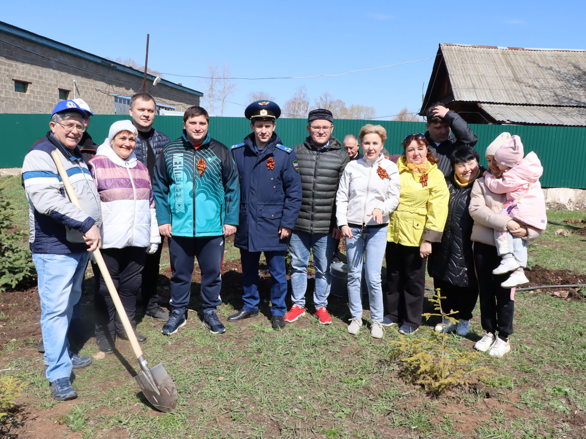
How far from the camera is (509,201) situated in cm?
337

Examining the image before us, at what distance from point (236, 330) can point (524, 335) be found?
9.44 ft

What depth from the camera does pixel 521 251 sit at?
3.28 meters

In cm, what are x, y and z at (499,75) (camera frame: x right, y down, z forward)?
(823, -577, 1596)

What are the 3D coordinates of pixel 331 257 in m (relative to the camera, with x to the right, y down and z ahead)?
(0.40, 0.40, 4.17)

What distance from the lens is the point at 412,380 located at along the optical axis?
3.09m

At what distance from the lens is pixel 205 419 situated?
8.71 feet

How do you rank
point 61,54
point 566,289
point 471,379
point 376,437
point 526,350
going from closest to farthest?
point 376,437, point 471,379, point 526,350, point 566,289, point 61,54

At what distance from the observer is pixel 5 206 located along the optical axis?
5.18 metres

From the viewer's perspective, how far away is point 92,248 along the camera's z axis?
2.75 meters

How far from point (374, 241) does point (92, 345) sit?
2770mm

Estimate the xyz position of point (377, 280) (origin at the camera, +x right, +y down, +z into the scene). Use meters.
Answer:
(0.82, 0.59, 3.85)

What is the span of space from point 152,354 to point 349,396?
172 centimetres

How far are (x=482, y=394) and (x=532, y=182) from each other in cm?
174

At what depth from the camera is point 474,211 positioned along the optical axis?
3.45 m

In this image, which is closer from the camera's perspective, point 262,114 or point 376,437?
point 376,437

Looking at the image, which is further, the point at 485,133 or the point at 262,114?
the point at 485,133

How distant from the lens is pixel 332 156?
401 centimetres

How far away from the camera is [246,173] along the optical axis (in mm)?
3975

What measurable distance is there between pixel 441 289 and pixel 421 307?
30cm

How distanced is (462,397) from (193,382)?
2003 millimetres

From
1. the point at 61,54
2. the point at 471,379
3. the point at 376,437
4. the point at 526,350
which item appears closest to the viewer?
the point at 376,437

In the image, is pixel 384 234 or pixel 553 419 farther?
pixel 384 234
